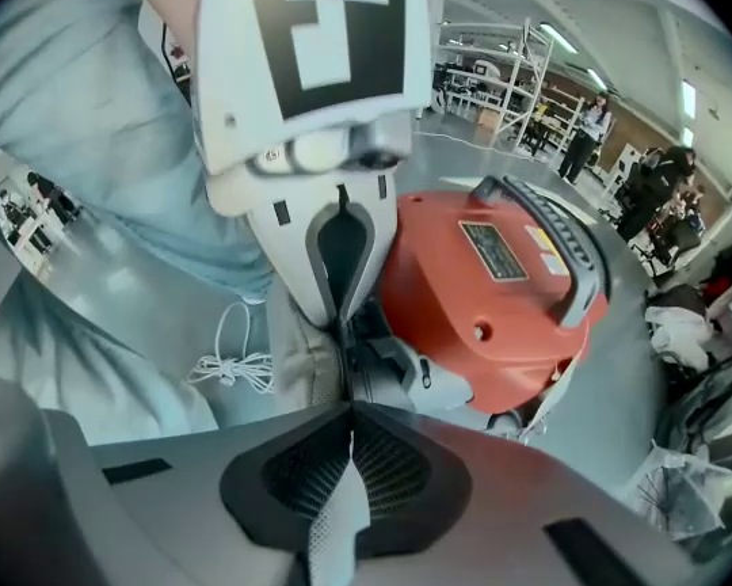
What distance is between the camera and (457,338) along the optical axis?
0.115 m

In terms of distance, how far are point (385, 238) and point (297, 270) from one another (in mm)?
66

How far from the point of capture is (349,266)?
0.152 meters

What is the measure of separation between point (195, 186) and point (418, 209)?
0.296 meters

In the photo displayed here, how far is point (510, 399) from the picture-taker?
133 mm

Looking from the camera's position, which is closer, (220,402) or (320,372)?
(320,372)

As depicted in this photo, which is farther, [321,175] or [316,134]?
[321,175]

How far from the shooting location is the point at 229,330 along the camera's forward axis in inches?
18.38

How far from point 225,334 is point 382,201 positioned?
0.528m

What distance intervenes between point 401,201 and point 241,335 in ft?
1.617

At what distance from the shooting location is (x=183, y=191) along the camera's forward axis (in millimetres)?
205

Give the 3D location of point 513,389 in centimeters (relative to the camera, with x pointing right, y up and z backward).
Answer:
(10.9, -7.0, -12.5)

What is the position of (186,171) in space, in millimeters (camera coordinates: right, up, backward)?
(-234, 164, -193)

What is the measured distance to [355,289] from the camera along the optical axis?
0.493 feet

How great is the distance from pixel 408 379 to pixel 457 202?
160mm

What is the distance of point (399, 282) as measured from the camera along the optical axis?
0.158 m

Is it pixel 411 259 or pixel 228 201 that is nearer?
pixel 228 201

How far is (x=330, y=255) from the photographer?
0.513 ft

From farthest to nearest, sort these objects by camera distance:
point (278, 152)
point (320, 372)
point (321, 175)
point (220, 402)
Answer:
point (220, 402), point (320, 372), point (321, 175), point (278, 152)

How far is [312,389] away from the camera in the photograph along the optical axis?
12.9 cm

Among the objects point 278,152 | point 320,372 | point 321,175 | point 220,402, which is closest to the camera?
point 278,152

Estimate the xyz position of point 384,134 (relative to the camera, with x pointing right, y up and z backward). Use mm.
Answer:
(8, 64, -72)

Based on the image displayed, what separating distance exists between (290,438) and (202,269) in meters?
0.372
